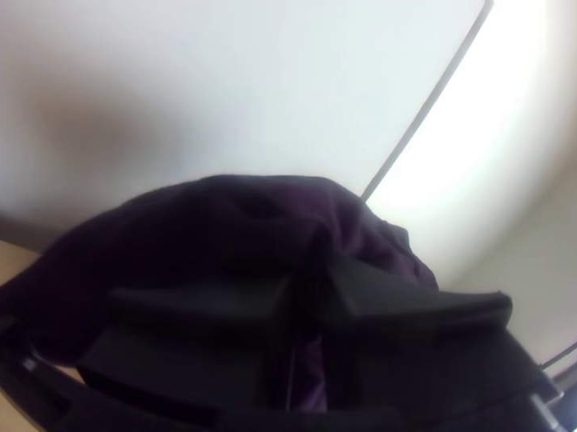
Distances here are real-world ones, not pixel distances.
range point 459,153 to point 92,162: 75.4 cm
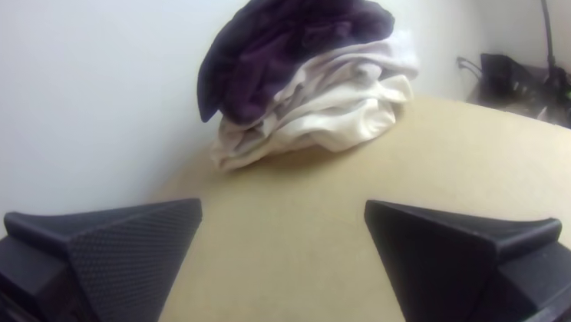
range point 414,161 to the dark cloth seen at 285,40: 17.9 cm
